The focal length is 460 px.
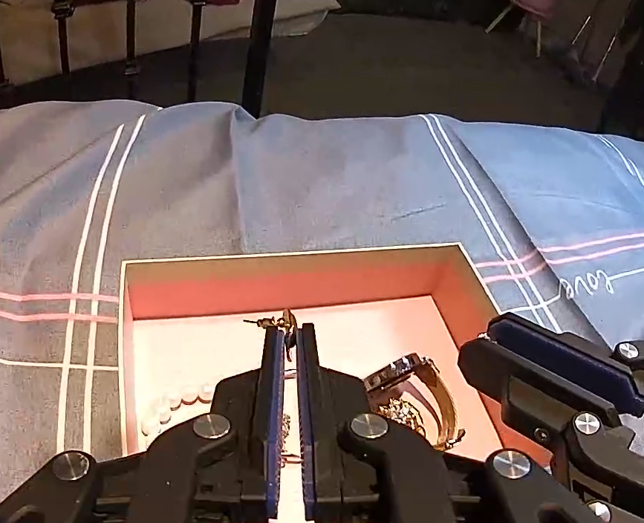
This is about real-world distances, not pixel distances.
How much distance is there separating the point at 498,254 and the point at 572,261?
0.072 metres

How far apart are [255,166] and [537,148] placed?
330 mm

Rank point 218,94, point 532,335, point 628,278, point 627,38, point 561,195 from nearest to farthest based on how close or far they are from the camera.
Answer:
point 532,335 < point 628,278 < point 561,195 < point 218,94 < point 627,38

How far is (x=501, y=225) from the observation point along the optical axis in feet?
1.206

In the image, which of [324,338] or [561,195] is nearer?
[324,338]

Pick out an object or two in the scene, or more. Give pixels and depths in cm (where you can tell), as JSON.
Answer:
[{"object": "open box", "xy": [294, 267], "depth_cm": 24.5}, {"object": "small gold earring", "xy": [275, 320]}, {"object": "watch", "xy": [417, 378]}]

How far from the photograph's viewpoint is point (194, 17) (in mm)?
650

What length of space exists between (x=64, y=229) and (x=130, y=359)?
118 mm

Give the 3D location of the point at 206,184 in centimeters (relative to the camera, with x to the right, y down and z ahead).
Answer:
(-8.3, -5.5, 32.1)

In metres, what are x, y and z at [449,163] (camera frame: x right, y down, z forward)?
(0.120, -0.089, 0.409)

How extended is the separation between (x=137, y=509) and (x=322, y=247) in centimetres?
25.9

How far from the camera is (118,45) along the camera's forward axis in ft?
3.215

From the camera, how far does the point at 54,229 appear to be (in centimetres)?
26.0

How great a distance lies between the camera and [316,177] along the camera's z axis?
356 mm

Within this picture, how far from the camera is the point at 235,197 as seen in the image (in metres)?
0.317

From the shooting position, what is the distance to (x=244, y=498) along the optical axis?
0.225ft

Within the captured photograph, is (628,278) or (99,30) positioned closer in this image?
(628,278)

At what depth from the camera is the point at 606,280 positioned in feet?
1.097
